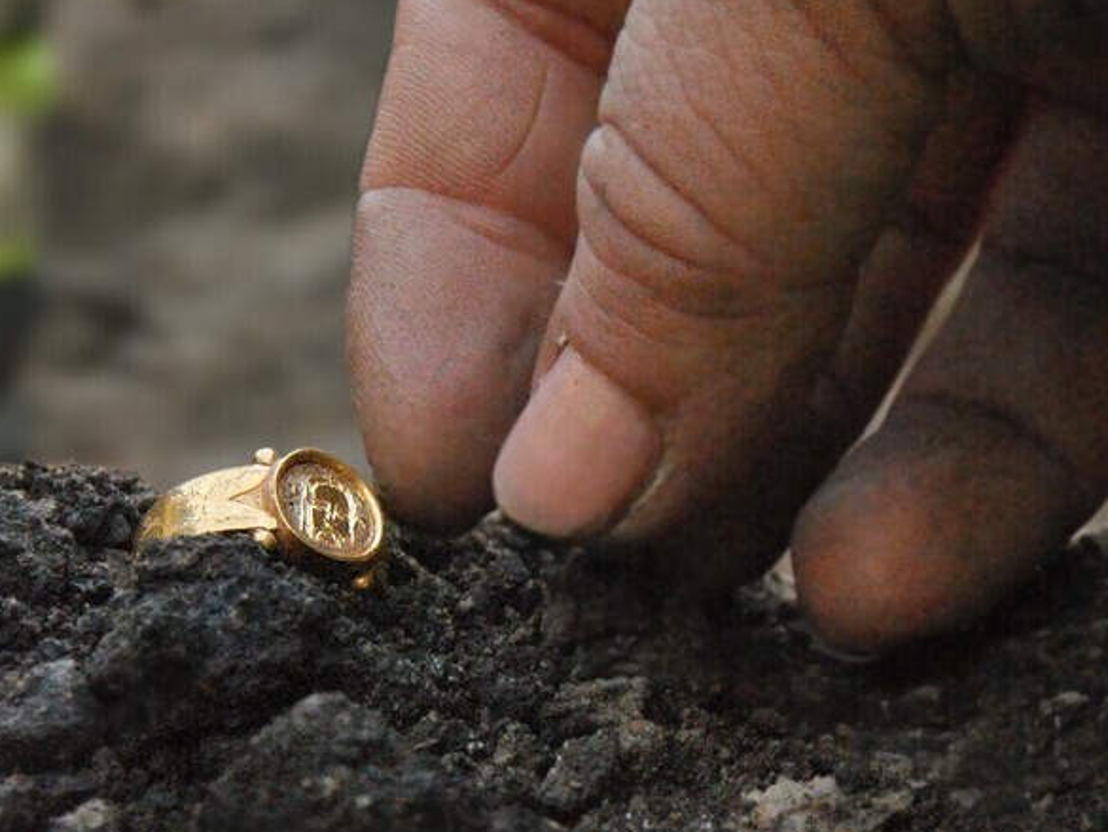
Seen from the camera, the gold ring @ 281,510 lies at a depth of 217 millimetres.
